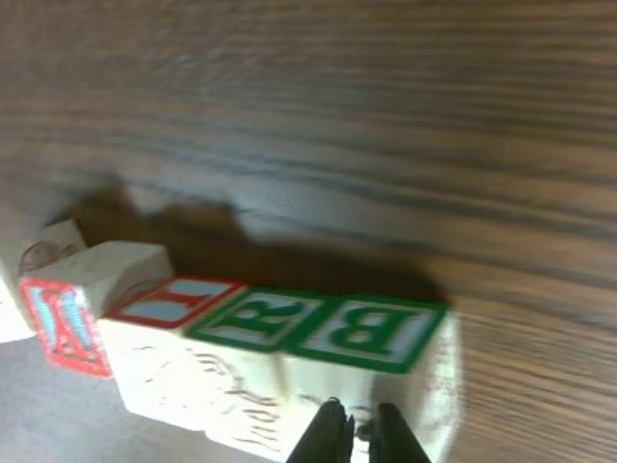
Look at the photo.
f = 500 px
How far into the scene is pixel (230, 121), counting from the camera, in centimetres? That's 13.0 centimetres.
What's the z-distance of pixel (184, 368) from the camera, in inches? Maybe 4.8 inches.
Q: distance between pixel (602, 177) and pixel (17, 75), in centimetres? About 17.5 centimetres, straight-line.
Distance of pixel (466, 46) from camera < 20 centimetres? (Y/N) Y
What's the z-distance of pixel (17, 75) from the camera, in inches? Close to 6.7 inches.
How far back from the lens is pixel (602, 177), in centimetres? Maybe 8.7 centimetres.
